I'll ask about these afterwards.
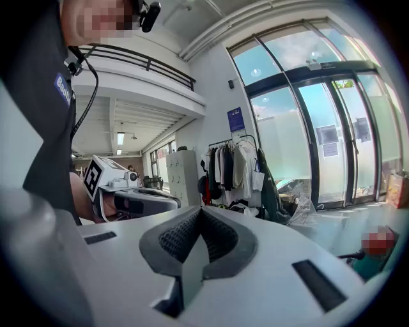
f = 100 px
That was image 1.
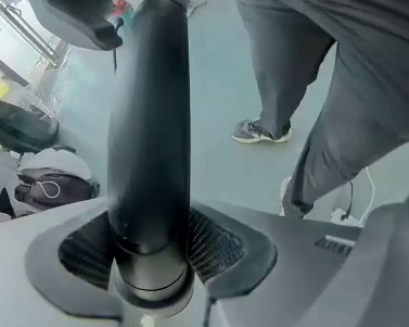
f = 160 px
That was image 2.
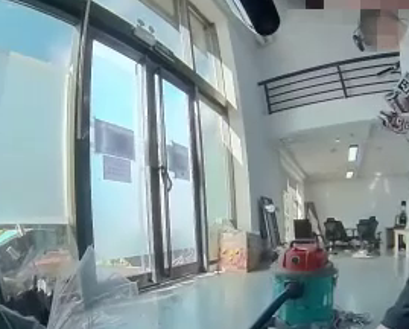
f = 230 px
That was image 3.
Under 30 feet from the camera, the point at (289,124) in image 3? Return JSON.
{"result": true}
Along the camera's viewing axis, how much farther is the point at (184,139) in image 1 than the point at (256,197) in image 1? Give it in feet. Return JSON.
{"result_ft": 4.4}
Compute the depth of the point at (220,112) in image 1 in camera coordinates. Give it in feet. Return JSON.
{"result_ft": 6.8}
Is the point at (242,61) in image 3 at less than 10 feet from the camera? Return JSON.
{"result": false}
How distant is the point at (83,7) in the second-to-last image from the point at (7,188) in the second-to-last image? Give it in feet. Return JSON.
{"result_ft": 3.9}
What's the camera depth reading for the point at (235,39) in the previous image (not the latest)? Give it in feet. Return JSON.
{"result_ft": 3.7}
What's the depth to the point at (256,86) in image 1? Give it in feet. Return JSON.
{"result_ft": 5.5}
